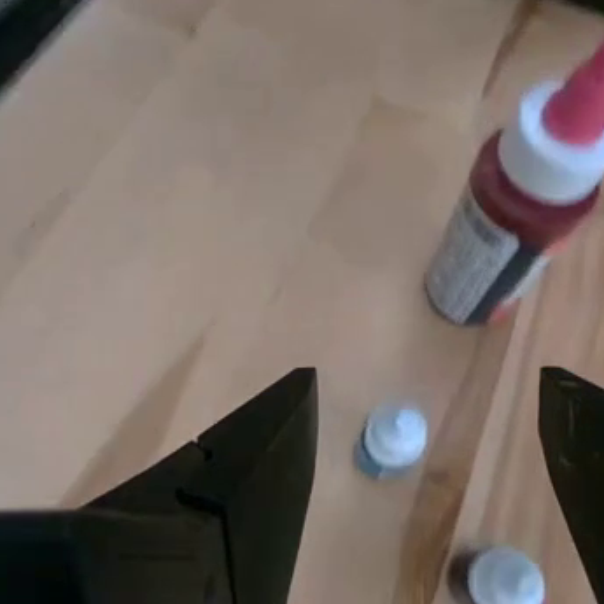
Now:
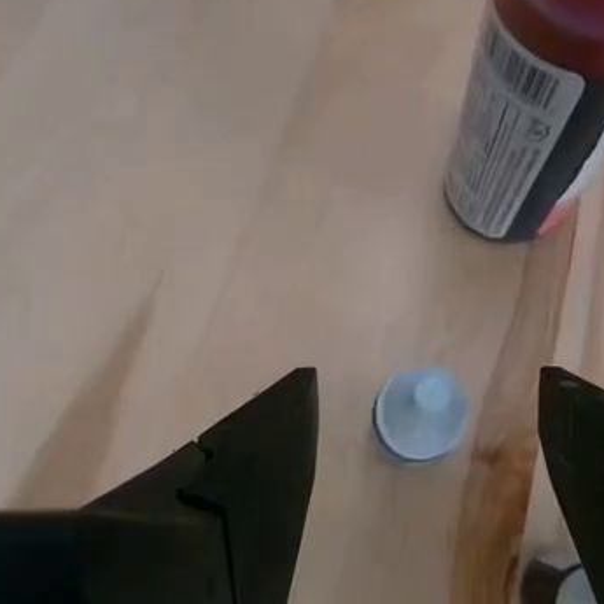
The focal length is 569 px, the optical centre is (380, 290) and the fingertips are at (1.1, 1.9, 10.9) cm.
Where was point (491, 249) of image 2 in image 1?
[454, 330]
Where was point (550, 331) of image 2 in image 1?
[489, 390]
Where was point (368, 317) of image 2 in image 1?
[361, 366]
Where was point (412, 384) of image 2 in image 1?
[393, 412]
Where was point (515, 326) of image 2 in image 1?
[465, 384]
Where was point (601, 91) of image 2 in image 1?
[527, 249]
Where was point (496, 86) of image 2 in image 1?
[466, 229]
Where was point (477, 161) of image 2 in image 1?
[450, 270]
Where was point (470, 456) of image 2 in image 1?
[422, 475]
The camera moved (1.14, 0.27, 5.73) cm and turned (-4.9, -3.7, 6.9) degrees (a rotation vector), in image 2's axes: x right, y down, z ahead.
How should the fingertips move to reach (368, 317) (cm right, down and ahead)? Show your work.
Match in image 1: (361, 366)
Lens distortion: small
Without the rotation = (361, 366) rotated by (4.9, 3.7, -6.9) degrees = (404, 317)
Parallax in x = 404 - 368 = 36 px
Pixels from centre = 404 - 380 = 24 px
Depth = (focal length * move right - pixels from centre * move ahead) / parallax = (569 * 1.14 - 24 * 5.73) / 36 = (648.66 - 137.52) / 36 = 511.14 / 36 = 14.2 cm
Right of the camera = (x - centre x) * depth / focal length = (368 - 380) * 14.2 / 569 = -0.3 cm
Down from the camera = (y - centre y) * depth / focal length = (317 - 290) * 14.2 / 569 = 0.7 cm
Offset = (right, down, depth) - fingertips = (-0.3, 0.7, 14.2) - (1.1, 1.9, 10.9) = (-1.4, -1.2, 3.3) cm
Between the fingers? no
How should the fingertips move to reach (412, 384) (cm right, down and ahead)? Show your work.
Match in image 1: (393, 412)
Lens distortion: small
Without the rotation = (393, 412) rotated by (4.9, 3.7, -6.9) degrees = (441, 358)
Parallax in x = 441 - 412 = 29 px
Pixels from centre = 441 - 380 = 61 px
Depth = (focal length * move right - pixels from centre * move ahead) / parallax = (569 * 1.14 - 61 * 5.73) / 29 = (648.66 - 349.53) / 29 = 299.13 / 29 = 10.3 cm
Right of the camera = (x - centre x) * depth / focal length = (412 - 380) * 10.3 / 569 = 0.6 cm
Down from the camera = (y - centre y) * depth / focal length = (384 - 290) * 10.3 / 569 = 1.7 cm
Offset = (right, down, depth) - fingertips = (0.6, 1.7, 10.3) - (1.1, 1.9, 10.9) = (-0.5, -0.2, -0.6) cm
Between the fingers? yes
